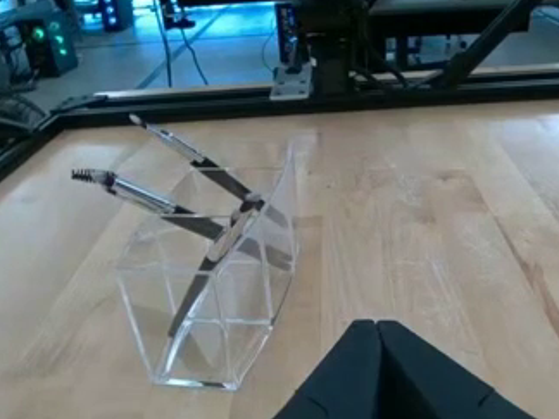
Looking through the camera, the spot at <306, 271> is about forty-two centimetres away.
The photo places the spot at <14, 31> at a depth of four hundred twenty-three centimetres.
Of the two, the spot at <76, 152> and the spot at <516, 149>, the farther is the spot at <76, 152>.
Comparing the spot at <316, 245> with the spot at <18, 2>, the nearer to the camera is the spot at <316, 245>.
